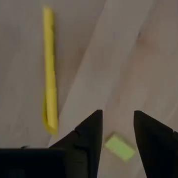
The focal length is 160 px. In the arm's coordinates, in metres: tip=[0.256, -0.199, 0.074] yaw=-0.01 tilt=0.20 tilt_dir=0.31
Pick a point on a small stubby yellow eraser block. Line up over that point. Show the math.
Small stubby yellow eraser block: pixel (119, 147)
Spot straight below the gripper: (100, 86)
Gap right in the picture ≈ 0.028 m
Gap up in the picture ≈ -0.090 m
Picture right, in the arm's axes = (cos(yaw), sin(yaw)) = (cos(-0.01), sin(-0.01)) = (1.000, -0.010)
Picture up, in the arm's axes = (-sin(yaw), cos(yaw)) = (0.010, 1.000)
Move = gap right × picture right + gap up × picture up = 0.028 × (1.000, -0.010) + (-0.090) × (0.010, 1.000) = (0.027, -0.090) m
New position = tip + move = (0.256, -0.199) + (0.027, -0.090) = (0.283, -0.289) m
Distance to move = √(0.027² + (-0.090)²) = 0.094 m
Already lined up (within 0.02 m)? 0.094 ≥ 0.02, so no
